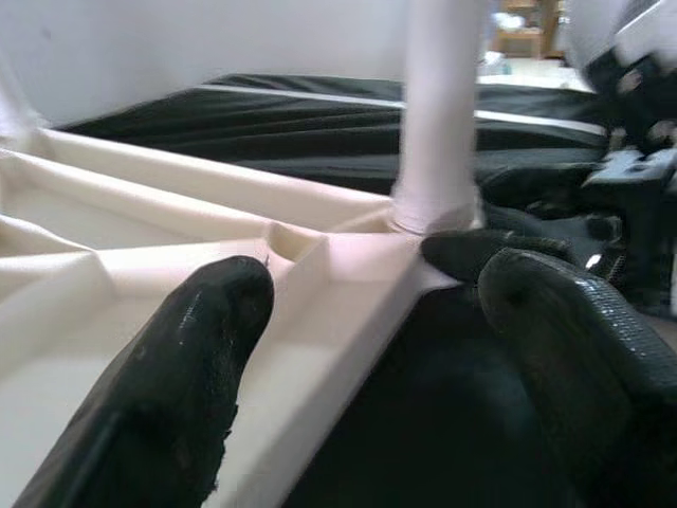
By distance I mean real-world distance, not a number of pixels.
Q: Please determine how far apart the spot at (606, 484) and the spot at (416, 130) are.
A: About 18 cm, straight-line.
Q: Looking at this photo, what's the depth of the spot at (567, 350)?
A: Maybe 7 cm.
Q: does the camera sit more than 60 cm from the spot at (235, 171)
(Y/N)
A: N
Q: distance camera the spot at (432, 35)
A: 19 cm or so.
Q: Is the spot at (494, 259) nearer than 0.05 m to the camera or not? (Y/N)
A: N
